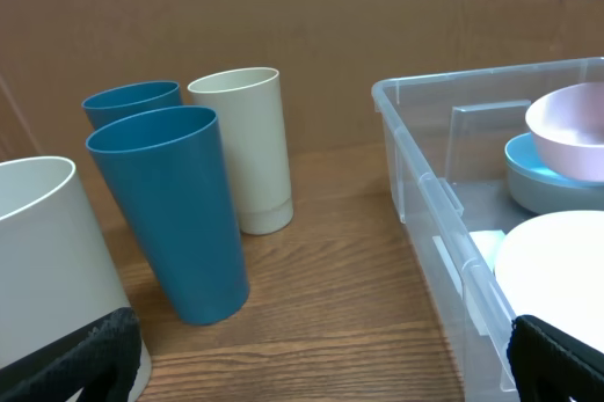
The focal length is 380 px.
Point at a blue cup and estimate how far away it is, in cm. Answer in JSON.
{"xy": [155, 151], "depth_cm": 23.0}
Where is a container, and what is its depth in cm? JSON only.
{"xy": [451, 112], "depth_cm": 43.6}
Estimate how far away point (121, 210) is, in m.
0.262
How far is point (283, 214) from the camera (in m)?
0.427
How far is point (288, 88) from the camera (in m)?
0.571
